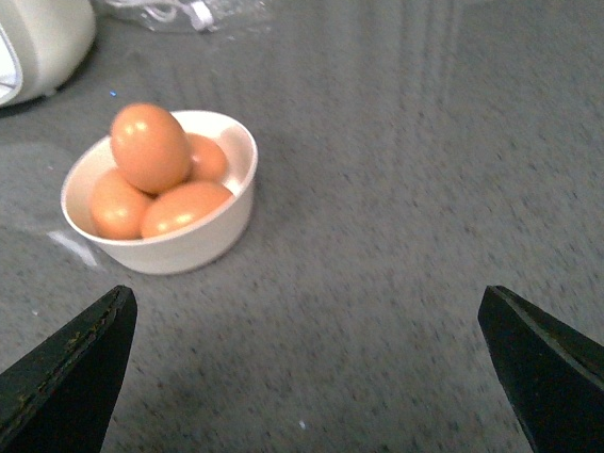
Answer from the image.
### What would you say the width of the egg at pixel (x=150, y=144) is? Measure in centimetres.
Probably around 4.1 centimetres.

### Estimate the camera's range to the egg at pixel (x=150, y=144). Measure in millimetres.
It's roughly 227 millimetres from the lens.

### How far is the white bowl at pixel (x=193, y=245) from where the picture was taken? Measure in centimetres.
Somewhere near 23.0 centimetres.

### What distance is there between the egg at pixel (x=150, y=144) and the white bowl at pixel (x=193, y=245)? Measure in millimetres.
Around 59 millimetres, point to point.

